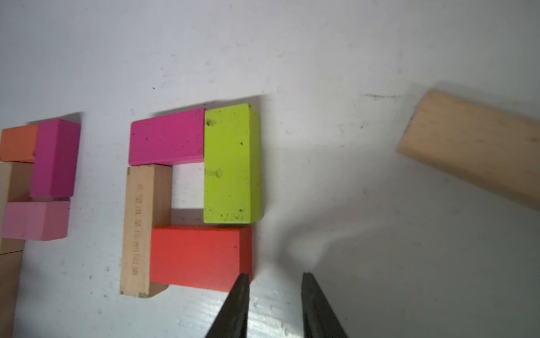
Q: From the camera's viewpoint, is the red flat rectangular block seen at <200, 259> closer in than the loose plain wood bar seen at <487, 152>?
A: no
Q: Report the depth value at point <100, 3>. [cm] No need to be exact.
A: 19 cm
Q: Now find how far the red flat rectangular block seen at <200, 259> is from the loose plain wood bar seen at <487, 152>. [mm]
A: 138 mm
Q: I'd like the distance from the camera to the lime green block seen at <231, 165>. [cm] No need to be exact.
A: 11 cm
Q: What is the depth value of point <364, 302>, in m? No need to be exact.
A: 0.10 m
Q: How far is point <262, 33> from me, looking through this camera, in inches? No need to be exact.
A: 5 in
